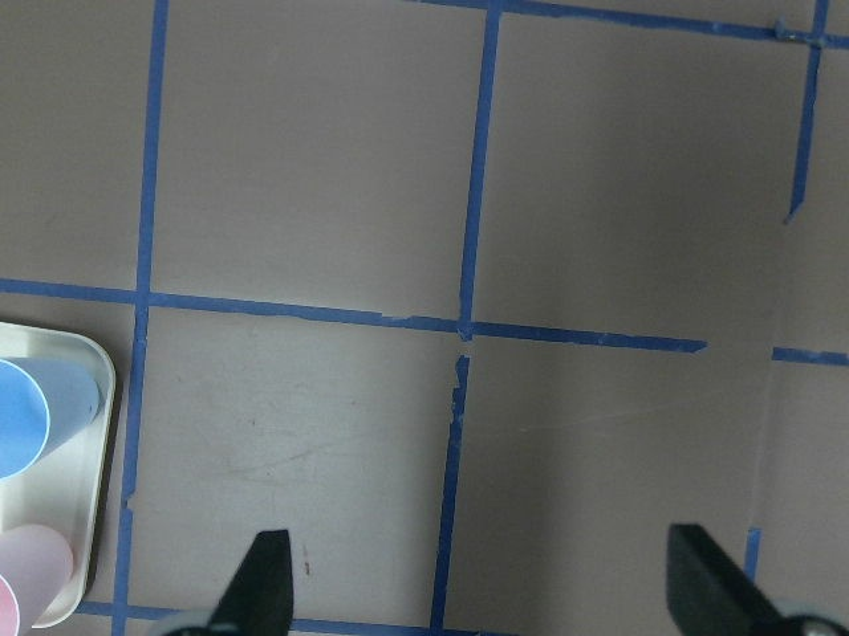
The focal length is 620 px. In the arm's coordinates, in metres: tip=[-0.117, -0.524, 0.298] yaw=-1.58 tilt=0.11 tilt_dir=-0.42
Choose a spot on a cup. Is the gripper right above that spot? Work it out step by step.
Cup: pixel (48, 396)
Spot straight below the gripper: (430, 392)
Gap right in the image ≈ -0.236 m
Gap up in the image ≈ 0.015 m
Image right, in the arm's axes = (cos(yaw), sin(yaw)) = (cos(-1.58), sin(-1.58)) = (-0.009, -1.000)
Image up, in the arm's axes = (-sin(yaw), cos(yaw)) = (1.000, -0.009)
Move = gap right × image right + gap up × image up = -0.236 × (-0.009, -1.000) + 0.015 × (1.000, -0.009) = (0.017, 0.236) m
Target = tip + move = (-0.117, -0.524) + (0.017, 0.236) = (-0.100, -0.288) m
Length of the move = √(0.017² + 0.236²) = 0.237 m
Lined up (within 0.02 m)? 0.237 ≥ 0.02, so no
